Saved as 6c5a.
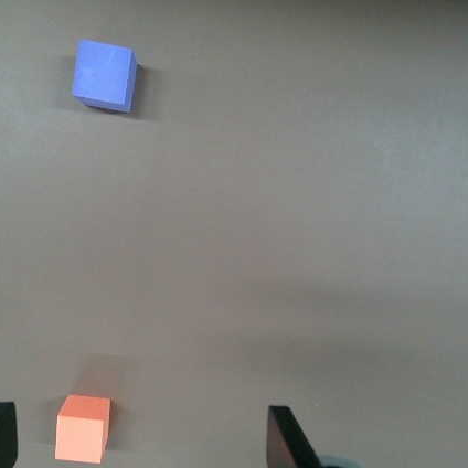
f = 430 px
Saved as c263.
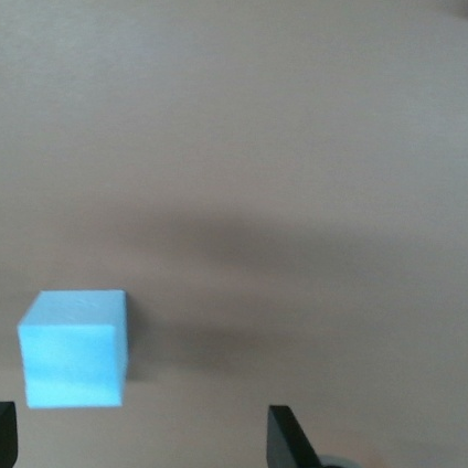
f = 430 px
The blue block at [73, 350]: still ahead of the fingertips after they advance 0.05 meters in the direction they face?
yes
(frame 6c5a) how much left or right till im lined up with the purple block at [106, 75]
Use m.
My estimate is 0.06 meters left.
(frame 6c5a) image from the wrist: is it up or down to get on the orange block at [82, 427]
Down.
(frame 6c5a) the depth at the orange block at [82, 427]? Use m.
0.55 meters.
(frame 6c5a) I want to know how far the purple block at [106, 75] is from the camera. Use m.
Roughly 0.47 meters.
